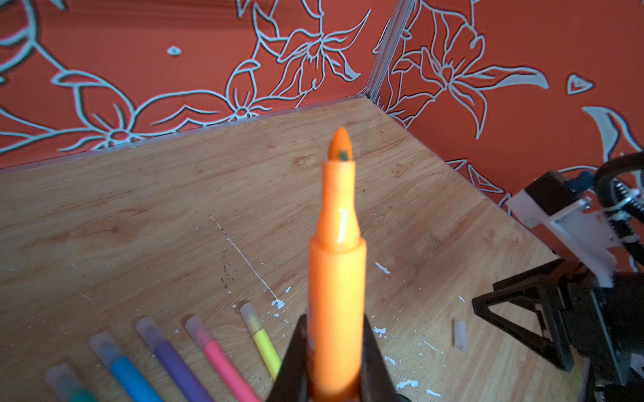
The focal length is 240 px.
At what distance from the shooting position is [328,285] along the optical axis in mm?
59

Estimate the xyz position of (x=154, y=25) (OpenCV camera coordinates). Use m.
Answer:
(-0.259, -0.254, 0.363)

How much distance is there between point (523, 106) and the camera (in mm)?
526

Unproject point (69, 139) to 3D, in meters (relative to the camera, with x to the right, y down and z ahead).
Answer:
(-0.413, -0.095, 0.395)

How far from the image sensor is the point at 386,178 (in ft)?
1.76

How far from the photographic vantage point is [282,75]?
561mm

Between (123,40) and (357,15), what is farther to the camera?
(357,15)

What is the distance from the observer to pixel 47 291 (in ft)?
0.92

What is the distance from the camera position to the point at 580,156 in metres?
0.49

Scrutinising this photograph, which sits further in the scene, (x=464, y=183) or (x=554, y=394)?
(x=464, y=183)

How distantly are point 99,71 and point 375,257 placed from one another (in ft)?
1.68

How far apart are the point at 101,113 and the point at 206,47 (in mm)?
202

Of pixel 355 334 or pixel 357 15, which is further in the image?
pixel 357 15

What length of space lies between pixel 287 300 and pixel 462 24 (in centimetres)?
69.6

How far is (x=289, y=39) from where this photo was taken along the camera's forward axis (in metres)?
0.51

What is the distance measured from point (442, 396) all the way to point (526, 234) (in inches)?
16.37

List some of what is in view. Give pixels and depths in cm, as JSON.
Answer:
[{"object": "orange pen", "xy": [337, 244], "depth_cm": 5.8}]

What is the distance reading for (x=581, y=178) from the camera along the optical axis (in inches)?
7.99
